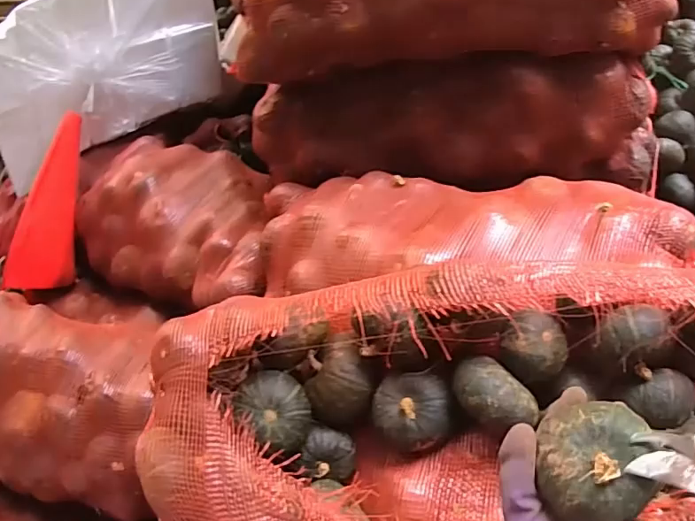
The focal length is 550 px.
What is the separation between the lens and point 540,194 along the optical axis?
76.4 cm

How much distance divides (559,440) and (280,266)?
61.0 cm

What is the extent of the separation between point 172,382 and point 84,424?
340 mm

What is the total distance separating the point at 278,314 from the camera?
614 millimetres

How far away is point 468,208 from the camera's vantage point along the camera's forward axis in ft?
2.53

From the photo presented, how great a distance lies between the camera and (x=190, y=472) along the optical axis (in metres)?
0.54

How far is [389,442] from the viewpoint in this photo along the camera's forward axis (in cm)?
64.3

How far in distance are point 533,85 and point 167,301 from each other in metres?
0.82

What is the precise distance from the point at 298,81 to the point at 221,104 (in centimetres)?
86.3

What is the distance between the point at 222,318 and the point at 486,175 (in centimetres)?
53.5

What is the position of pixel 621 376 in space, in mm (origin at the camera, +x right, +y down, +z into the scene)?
(298, 127, 533)

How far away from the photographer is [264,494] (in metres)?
0.54

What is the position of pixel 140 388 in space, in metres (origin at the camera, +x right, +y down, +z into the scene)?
(-0.354, 0.195, 0.842)

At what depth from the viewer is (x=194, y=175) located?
1.13 metres

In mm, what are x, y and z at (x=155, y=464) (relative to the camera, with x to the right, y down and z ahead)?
(-220, 207, 539)

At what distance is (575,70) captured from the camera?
0.77 meters

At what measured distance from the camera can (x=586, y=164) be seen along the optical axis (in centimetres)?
88.0
